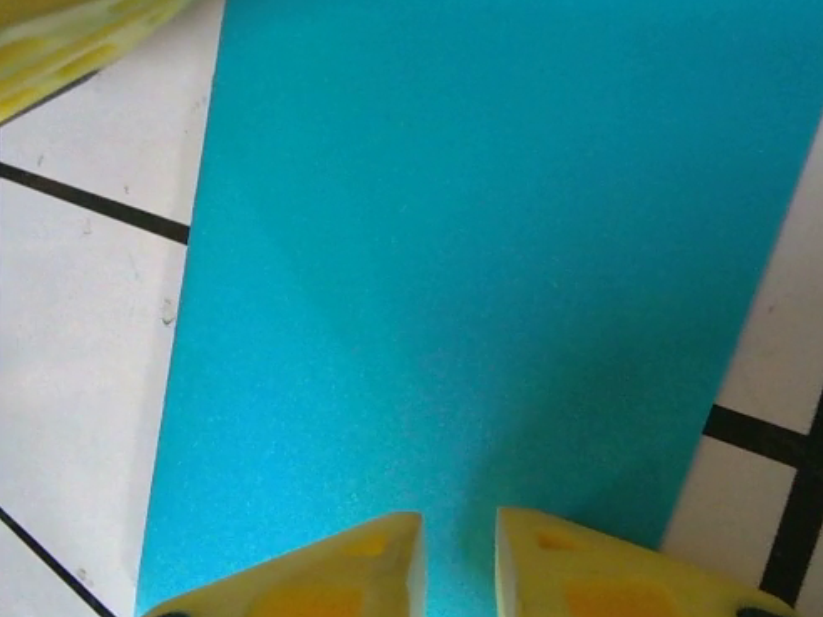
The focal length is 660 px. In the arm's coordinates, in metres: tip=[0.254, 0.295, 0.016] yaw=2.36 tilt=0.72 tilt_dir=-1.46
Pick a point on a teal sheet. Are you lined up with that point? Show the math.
Teal sheet: pixel (514, 119)
Spot straight below the gripper: (479, 532)
Offset right in the image ≈ 0.009 m
Offset up in the image ≈ 0.058 m
Image right, in the arm's axes = (cos(yaw), sin(yaw)) = (cos(2.36), sin(2.36)) = (-0.710, 0.704)
Image up, in the arm's axes = (-sin(yaw), cos(yaw)) = (-0.704, -0.710)
Move = offset right × image right + offset up × image up = 0.009 × (-0.710, 0.704) + 0.058 × (-0.704, -0.710) = (-0.047, -0.035) m
Goal = tip + move = (0.254, 0.295) + (-0.047, -0.035) = (0.207, 0.260) m
Length of the move = √((-0.047)² + (-0.035)²) = 0.059 m
Lined up (within 0.02 m)? 0.059 ≥ 0.02, so no
